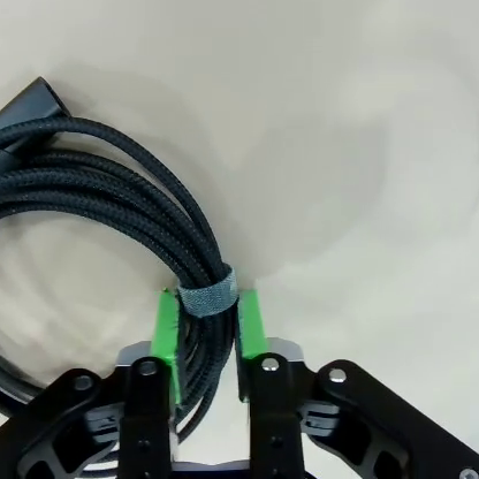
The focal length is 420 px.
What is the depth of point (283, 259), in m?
0.154
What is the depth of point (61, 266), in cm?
14.4
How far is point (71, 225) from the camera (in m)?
0.139
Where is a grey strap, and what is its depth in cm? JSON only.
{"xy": [205, 301], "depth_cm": 13.8}
